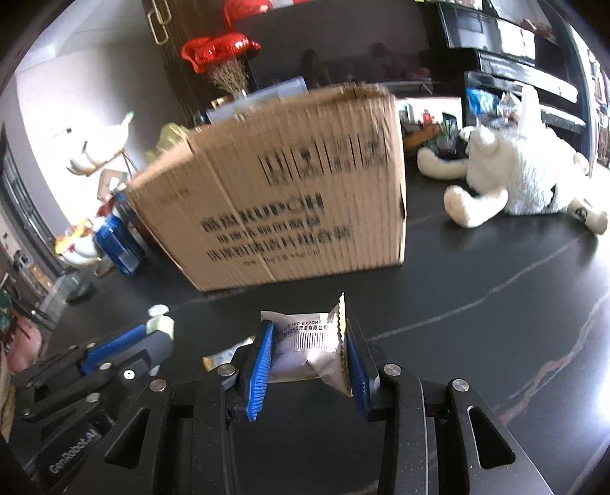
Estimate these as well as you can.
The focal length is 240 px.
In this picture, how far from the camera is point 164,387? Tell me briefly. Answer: 61 millimetres from the camera.
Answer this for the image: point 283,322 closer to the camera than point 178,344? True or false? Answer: true
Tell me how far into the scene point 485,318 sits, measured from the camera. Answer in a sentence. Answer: The depth is 151 millimetres.
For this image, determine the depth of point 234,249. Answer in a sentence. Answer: The camera is 205 millimetres from point 234,249.
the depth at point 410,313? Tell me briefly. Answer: Looks like 179 millimetres.
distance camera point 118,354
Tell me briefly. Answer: 87 millimetres from the camera.
